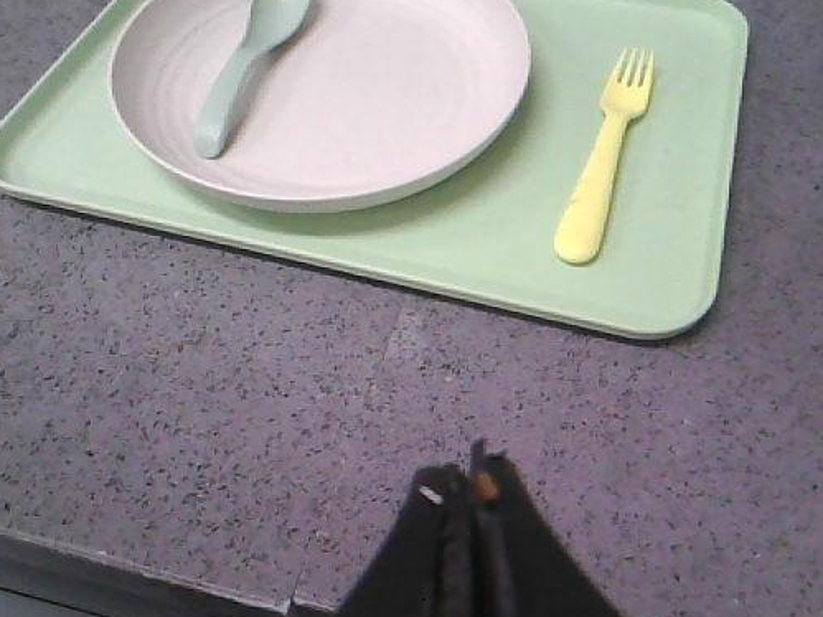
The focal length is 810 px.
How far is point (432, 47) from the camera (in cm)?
48.4
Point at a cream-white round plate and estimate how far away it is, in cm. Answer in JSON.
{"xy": [403, 71], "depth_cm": 47.0}
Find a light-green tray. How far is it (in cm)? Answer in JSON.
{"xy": [469, 240], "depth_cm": 39.6}
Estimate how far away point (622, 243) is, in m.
0.39
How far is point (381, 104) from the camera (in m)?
0.45
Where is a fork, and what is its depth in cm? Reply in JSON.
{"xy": [627, 91], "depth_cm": 45.4}
